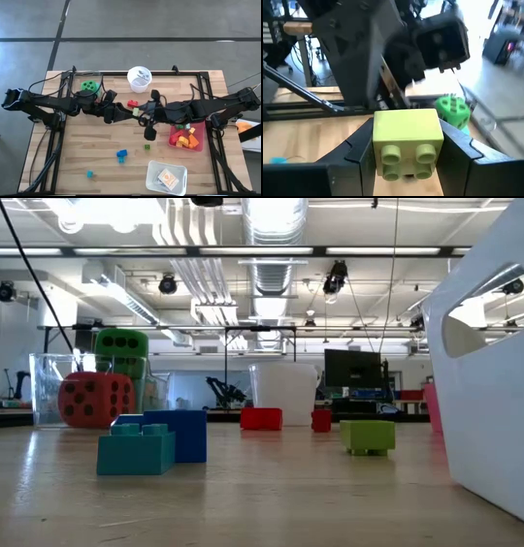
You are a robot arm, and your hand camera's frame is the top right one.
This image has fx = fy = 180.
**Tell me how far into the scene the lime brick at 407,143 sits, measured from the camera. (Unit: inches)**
3.0 in.

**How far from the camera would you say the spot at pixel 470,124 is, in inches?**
25.8 in.

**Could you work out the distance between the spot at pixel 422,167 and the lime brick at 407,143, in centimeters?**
1.9 cm.

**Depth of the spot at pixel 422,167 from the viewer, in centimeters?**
8.5 cm.

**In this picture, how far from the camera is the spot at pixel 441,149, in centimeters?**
8.4 cm.

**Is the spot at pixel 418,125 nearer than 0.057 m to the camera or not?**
No.

